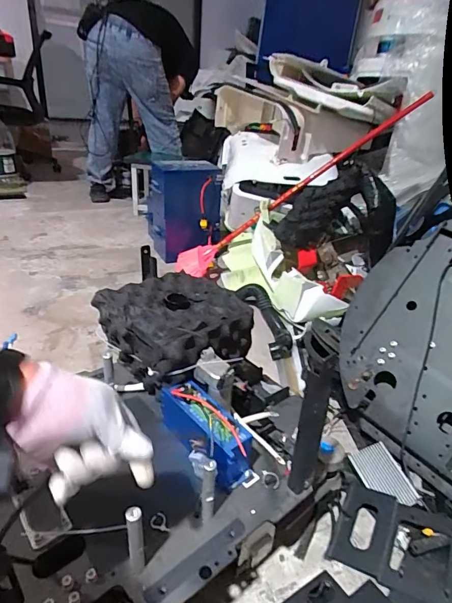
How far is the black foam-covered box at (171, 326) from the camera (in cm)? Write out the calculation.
Endpoints: (119, 359), (251, 307)
Physical size ≈ 24.2 cm
Size in the image = √((251 - 119)² + (359 - 307)²) = 142 px
Focal length ≈ 400 px
Depth = focal length × physical size / size in the image = 400 × 24.2 / 142 = 68.2 cm
